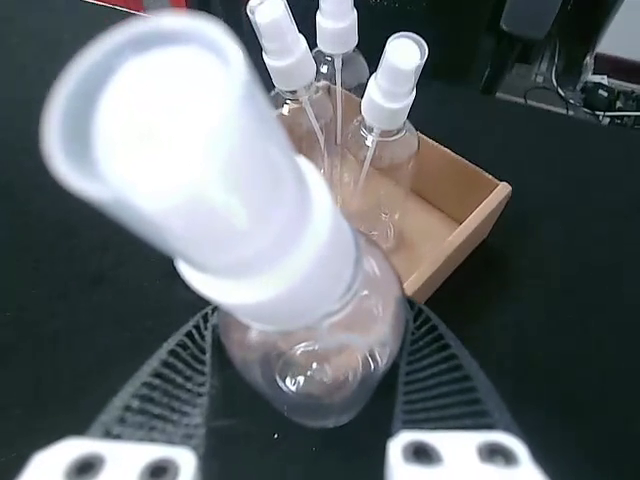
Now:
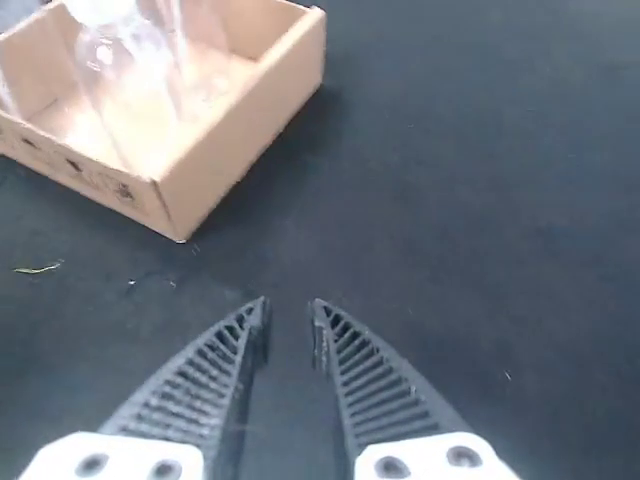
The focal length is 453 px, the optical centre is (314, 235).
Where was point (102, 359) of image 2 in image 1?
out of view
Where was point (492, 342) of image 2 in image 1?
out of view
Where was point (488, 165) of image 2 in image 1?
out of view
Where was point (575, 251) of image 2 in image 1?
out of view
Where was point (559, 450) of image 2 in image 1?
out of view
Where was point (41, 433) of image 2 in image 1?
out of view
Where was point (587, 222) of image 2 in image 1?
out of view
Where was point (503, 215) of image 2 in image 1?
out of view
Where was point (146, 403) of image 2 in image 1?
on the gripper
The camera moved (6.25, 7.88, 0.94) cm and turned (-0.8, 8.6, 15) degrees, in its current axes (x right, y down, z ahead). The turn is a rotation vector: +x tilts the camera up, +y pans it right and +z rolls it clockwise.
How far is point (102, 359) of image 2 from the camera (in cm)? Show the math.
Same point in image 1: out of view, so can't triangulate
Depth by eye ≈ 20.5 cm
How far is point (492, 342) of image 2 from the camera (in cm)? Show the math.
Same point in image 1: out of view, so can't triangulate
Depth by eye ≈ 19.9 cm
